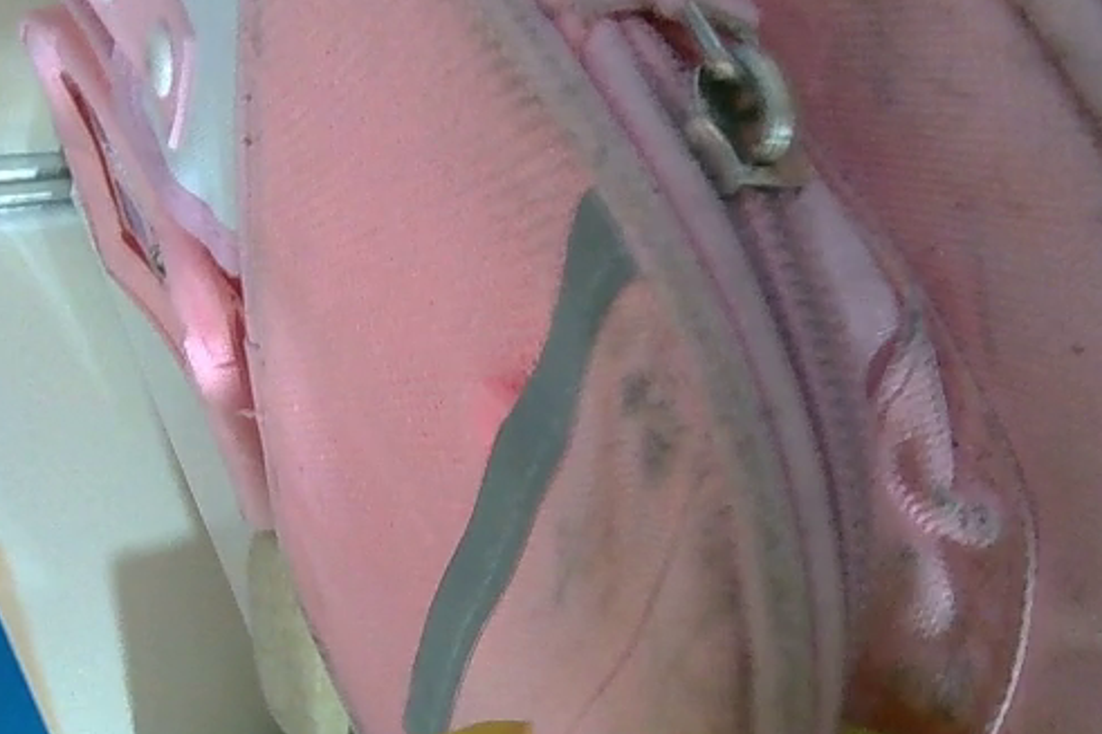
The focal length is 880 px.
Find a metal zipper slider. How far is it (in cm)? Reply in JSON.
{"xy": [739, 129], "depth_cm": 7.1}
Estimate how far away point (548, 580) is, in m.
0.100
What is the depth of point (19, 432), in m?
0.604
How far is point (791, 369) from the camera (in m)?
0.071
